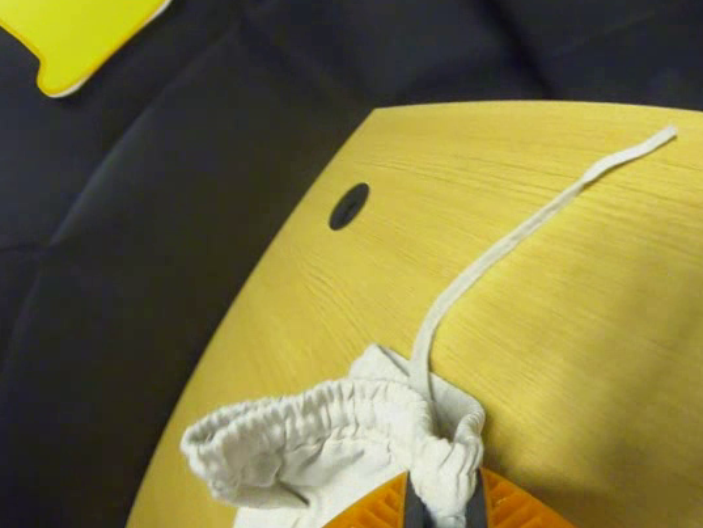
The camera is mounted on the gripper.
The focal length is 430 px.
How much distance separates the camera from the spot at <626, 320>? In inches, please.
5.1 inches
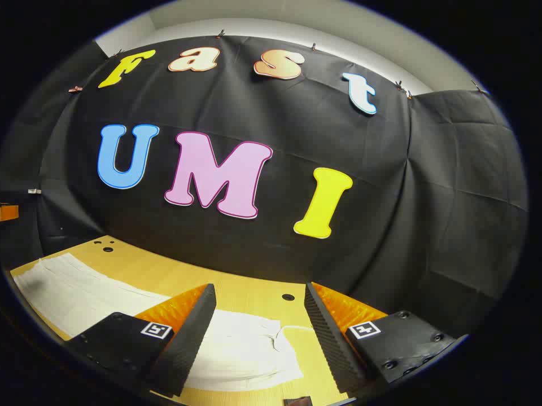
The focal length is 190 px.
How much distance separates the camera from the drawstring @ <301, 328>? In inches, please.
16.9 inches
